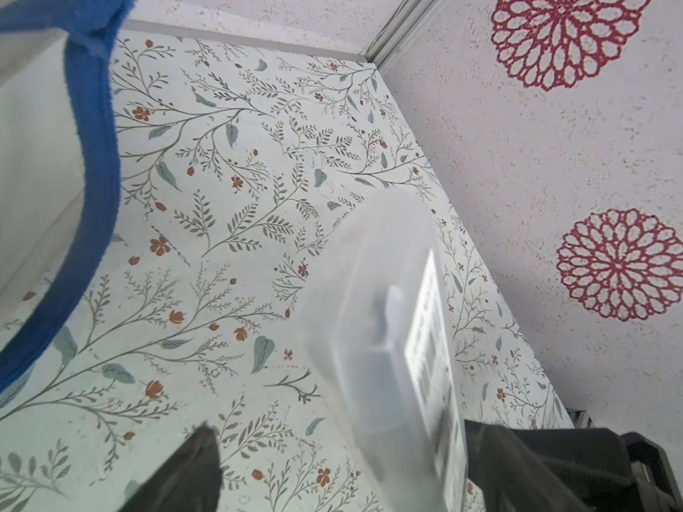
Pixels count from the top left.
1. Find the distance between the point at [381, 148] and the camera. Roughly is fine.
0.55 m
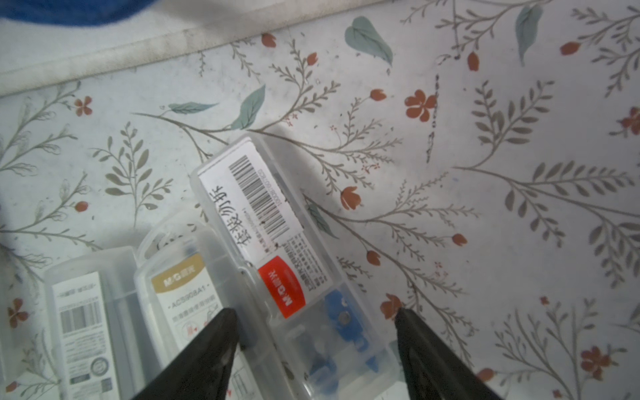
2. Find the distance between the point at [415, 182] and the camera. Roughly is fine.
0.12 m
